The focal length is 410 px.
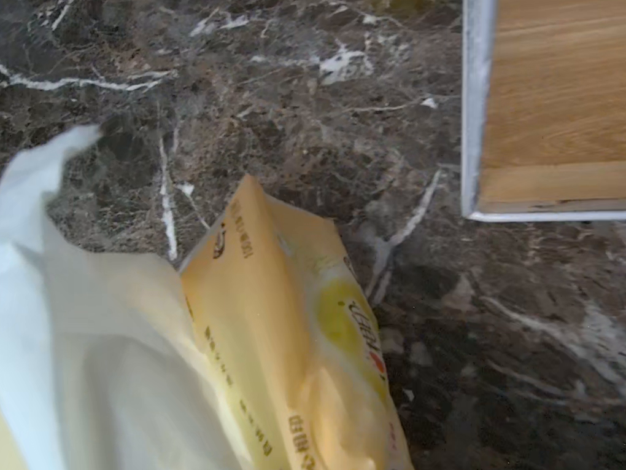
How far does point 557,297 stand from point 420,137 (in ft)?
0.324

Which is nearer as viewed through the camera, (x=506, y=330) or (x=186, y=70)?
(x=506, y=330)

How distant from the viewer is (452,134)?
21.0 centimetres

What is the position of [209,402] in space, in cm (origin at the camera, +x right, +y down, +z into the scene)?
(-2.5, 3.9, 10.0)

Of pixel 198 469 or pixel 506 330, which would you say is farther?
pixel 506 330

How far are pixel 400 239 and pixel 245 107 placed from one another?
130 mm

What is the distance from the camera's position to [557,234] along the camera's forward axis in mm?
172

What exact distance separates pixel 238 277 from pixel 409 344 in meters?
0.091

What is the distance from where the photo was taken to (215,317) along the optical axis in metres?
0.110

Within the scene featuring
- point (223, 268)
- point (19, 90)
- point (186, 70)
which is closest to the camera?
point (223, 268)

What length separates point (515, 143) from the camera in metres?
0.181

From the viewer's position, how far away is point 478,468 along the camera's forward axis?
0.466 ft

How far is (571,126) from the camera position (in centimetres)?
17.7

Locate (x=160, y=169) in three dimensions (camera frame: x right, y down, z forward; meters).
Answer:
(-0.091, -0.035, 0.261)

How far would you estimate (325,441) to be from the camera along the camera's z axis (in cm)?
7.9

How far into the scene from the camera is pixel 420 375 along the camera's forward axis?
0.163 m

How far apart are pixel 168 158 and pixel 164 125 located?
0.026 m
